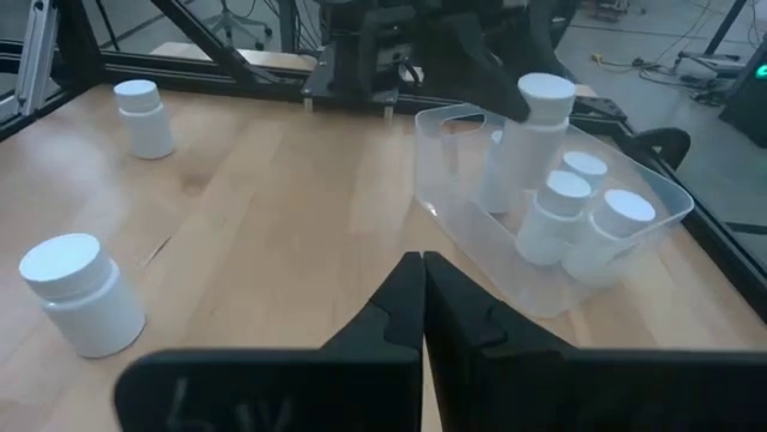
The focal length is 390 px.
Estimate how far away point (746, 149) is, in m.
2.516
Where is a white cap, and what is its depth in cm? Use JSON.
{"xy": [547, 90], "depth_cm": 24.8}
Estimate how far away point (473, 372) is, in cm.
6.3
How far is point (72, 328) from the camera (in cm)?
21.8
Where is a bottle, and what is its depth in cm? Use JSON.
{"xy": [67, 269], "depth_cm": 20.2}
